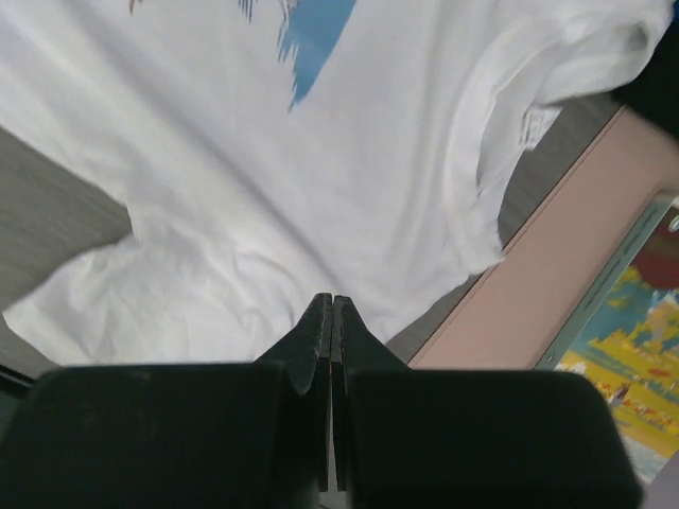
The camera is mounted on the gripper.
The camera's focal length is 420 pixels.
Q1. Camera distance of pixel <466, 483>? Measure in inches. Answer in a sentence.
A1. From where the picture was taken, pixel <466, 483> is about 1.2 in away.

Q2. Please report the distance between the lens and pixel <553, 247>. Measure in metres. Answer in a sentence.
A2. Pixel <553, 247> appears at a camera distance of 0.306 m.

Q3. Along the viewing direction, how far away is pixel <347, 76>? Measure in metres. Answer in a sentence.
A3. In camera coordinates, pixel <347, 76> has a depth of 0.246 m.

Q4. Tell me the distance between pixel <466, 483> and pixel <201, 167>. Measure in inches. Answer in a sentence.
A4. distance from pixel <466, 483> to pixel <201, 167> is roughly 9.8 in

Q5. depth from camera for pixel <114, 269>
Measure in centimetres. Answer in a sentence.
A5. Pixel <114, 269> has a depth from the camera of 26.3 cm.

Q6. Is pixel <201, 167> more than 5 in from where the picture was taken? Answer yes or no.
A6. Yes.

